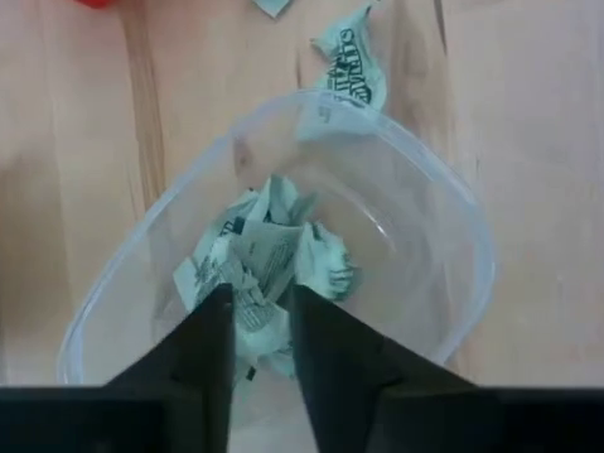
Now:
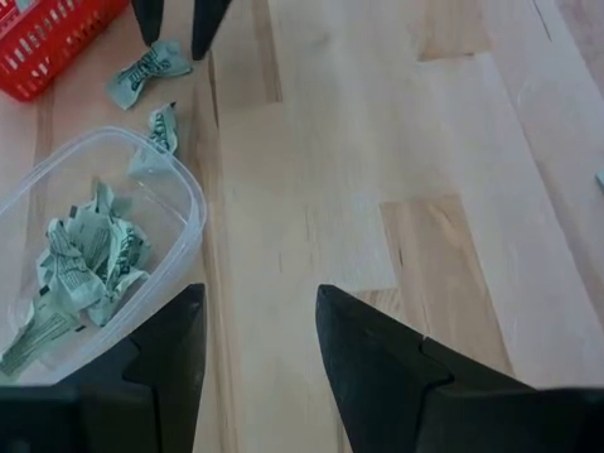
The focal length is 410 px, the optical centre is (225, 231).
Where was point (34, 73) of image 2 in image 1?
out of view
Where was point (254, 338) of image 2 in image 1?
hidden
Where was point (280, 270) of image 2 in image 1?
[560, 298]
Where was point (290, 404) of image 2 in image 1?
out of view
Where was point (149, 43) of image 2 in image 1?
out of view
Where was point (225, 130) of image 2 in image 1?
[458, 49]
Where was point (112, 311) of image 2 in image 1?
hidden
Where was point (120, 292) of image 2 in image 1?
hidden
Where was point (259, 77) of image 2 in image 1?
out of view
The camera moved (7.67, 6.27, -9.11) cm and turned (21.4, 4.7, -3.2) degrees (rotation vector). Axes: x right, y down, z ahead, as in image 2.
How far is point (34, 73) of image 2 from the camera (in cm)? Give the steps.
In image 1: out of view, so can't triangulate
Depth by eye ≈ 28.6 cm
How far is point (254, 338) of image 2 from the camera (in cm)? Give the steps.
In image 1: hidden, so can't triangulate
Depth by eye ≈ 21.7 cm
